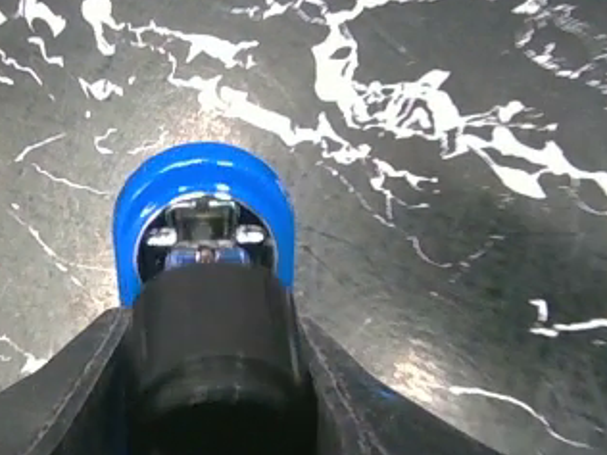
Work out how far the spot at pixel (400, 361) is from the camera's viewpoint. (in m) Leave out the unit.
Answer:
0.23
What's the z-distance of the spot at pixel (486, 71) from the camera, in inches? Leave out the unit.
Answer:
10
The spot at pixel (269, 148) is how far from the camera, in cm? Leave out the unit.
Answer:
24
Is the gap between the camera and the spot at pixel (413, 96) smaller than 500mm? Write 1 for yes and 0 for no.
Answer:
1
